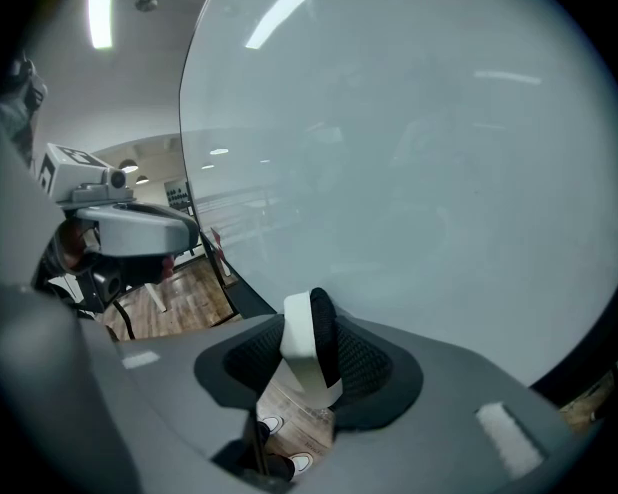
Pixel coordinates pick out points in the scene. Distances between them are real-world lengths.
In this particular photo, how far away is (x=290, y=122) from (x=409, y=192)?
9.7 cm

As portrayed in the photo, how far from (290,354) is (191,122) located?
61.4 cm

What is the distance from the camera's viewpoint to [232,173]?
19.7cm

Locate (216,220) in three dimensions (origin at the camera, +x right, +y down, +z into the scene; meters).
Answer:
(-0.255, -0.072, 0.375)

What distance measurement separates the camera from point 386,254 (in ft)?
0.27

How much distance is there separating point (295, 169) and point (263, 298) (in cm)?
25.8

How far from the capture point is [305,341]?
0.09m

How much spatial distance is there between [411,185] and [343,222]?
0.152ft

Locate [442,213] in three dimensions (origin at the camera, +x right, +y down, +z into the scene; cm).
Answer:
(5.9, -1.4, 5.3)

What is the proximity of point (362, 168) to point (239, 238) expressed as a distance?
257mm

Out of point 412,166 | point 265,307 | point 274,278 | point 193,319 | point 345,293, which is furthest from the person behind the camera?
point 193,319

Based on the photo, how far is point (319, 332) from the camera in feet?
0.30

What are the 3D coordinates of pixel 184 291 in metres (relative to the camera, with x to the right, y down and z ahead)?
(-1.537, 0.559, 1.522)

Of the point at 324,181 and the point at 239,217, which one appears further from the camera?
the point at 239,217

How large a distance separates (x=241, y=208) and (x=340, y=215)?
174mm

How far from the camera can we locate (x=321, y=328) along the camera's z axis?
94 mm

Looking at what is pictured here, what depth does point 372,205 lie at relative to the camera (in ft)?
0.25

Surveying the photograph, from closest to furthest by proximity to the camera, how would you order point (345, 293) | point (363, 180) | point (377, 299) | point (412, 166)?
point (412, 166)
point (363, 180)
point (377, 299)
point (345, 293)

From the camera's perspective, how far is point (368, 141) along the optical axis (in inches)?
2.53

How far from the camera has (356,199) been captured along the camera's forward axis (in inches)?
3.26

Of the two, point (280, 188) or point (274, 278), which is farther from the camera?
point (274, 278)

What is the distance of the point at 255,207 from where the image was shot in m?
0.18

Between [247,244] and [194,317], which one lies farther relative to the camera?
[194,317]
